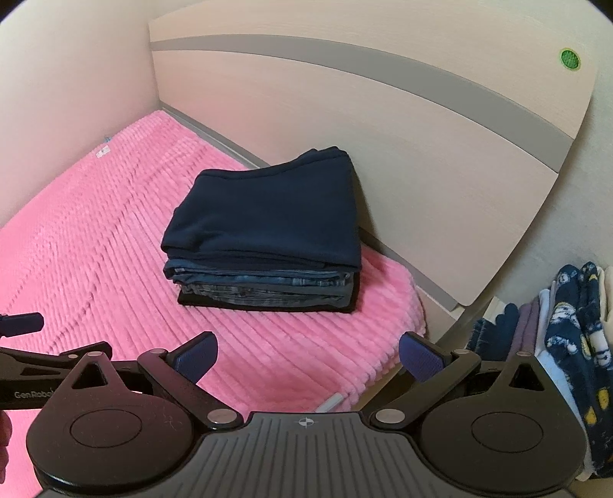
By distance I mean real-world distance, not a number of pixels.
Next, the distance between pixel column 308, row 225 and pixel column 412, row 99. about 25.7 cm
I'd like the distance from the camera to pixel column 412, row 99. about 31.9 cm
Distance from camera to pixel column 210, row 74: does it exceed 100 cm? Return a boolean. false
